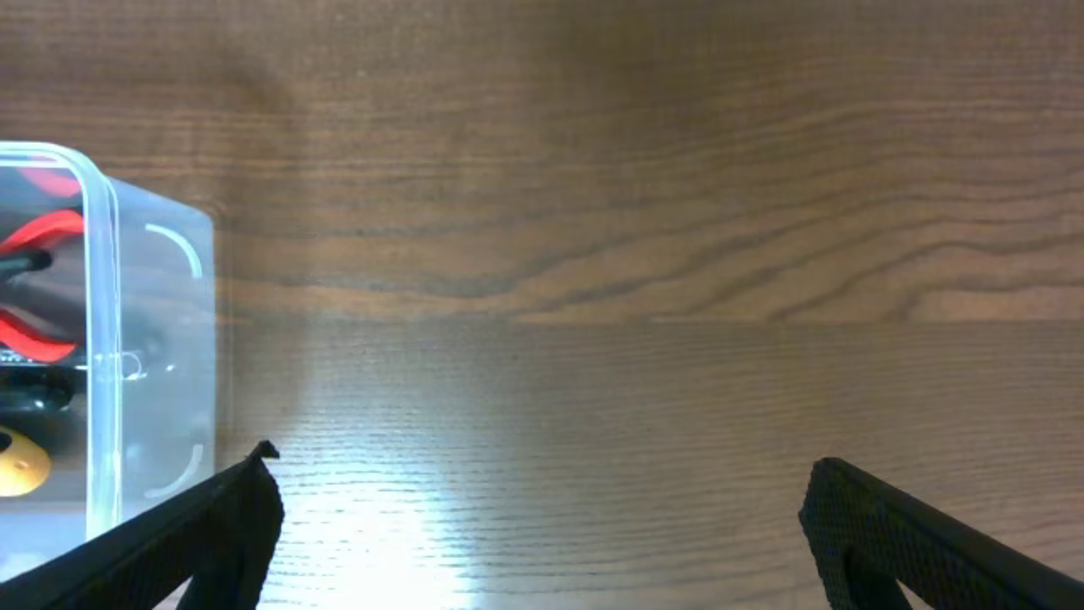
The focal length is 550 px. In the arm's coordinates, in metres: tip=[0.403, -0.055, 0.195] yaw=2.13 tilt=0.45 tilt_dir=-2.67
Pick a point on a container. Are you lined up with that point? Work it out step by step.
Container: pixel (126, 471)
Spot straight below the gripper: (522, 373)
Gap right in the picture ≈ -0.160 m
Gap up in the picture ≈ -0.033 m
Picture right, in the arm's axes = (cos(yaw), sin(yaw)) = (cos(2.13), sin(2.13)) = (-0.531, 0.848)
Picture up, in the arm's axes = (-sin(yaw), cos(yaw)) = (-0.848, -0.531)
Move = gap right × picture right + gap up × picture up = -0.160 × (-0.531, 0.848) + (-0.033) × (-0.848, -0.531) = (0.113, -0.118) m
Target = tip + move = (0.403, -0.055) + (0.113, -0.118) = (0.516, -0.173) m
Length of the move = √(0.113² + (-0.118)²) = 0.163 m
Lined up (within 0.02 m)? 0.163 ≥ 0.02, so no
